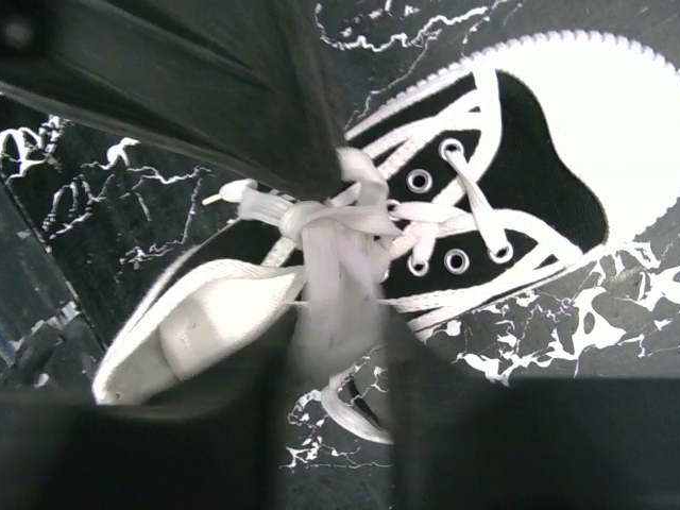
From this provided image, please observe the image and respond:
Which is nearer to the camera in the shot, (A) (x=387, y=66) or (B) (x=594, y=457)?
(B) (x=594, y=457)

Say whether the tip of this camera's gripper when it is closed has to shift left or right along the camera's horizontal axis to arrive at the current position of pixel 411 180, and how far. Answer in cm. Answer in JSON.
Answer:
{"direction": "right", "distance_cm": 2.6}

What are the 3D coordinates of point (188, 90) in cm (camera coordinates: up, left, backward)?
(3.5, 3.2, -10.1)

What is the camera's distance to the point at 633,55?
0.483 feet

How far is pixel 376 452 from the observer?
23.7cm

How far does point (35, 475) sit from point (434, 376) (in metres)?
0.065

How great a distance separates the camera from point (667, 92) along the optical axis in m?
0.145

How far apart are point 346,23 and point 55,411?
0.211 metres

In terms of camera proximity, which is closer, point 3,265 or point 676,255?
point 676,255

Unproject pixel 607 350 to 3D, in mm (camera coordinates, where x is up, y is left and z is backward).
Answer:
(-42, -119, -197)

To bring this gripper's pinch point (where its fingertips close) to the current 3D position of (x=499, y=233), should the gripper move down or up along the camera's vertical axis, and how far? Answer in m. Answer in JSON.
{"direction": "up", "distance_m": 0.027}

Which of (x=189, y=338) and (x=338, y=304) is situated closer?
(x=338, y=304)

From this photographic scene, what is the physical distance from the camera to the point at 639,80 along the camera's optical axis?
0.146 meters

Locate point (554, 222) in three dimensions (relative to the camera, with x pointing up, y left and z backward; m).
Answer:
(0.011, -0.074, -0.156)

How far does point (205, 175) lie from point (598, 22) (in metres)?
0.191

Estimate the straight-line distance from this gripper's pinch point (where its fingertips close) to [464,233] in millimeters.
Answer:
53

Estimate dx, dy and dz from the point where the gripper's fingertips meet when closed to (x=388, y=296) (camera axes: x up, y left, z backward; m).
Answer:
(0.004, -0.017, -0.012)

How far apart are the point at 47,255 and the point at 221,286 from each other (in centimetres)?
16.6

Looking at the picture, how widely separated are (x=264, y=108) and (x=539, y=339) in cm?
16.4

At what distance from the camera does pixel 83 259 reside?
271mm

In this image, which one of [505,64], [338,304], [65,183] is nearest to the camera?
[338,304]

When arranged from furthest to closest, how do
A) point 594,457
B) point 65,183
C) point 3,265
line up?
point 3,265 > point 65,183 > point 594,457

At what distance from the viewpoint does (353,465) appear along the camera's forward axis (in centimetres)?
24.3

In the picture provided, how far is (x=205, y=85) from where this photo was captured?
10.0cm

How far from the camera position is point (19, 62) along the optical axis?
89mm

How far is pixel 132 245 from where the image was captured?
260 mm
